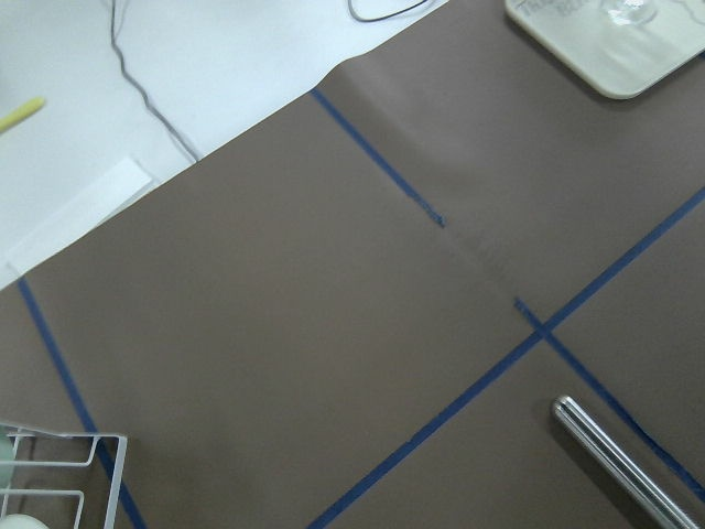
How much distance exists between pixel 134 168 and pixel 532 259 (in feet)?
1.82

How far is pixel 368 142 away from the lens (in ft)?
1.99

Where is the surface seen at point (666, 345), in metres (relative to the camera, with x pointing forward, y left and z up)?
(0.488, -0.300, -0.074)

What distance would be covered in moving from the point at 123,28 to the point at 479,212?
0.69 metres

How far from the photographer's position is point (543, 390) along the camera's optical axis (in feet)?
1.57

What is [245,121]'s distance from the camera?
75.9cm

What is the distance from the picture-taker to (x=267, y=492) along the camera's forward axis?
1.510ft

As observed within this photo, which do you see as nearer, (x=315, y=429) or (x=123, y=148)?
(x=315, y=429)

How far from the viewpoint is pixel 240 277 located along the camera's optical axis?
54.7cm

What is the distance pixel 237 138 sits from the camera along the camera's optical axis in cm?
62.0

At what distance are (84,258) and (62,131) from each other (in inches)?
12.41

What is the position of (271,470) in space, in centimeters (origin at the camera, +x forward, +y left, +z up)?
(46.7, 7.4, -18.5)

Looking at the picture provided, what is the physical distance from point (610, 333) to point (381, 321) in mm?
222

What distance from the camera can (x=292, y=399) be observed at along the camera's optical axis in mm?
491

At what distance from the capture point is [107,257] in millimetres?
567

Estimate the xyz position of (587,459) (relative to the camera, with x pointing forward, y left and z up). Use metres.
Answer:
(0.453, -0.208, -0.170)

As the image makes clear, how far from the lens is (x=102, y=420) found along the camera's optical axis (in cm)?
49.5

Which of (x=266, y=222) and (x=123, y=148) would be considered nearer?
(x=266, y=222)

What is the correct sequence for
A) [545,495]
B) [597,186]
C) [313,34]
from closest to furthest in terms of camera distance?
[545,495], [597,186], [313,34]

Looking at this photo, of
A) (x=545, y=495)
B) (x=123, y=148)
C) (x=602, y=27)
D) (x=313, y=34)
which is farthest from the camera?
(x=313, y=34)

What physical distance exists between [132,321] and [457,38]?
1.718 feet

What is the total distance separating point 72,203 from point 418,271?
1.648 feet

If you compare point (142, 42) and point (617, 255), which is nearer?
point (617, 255)
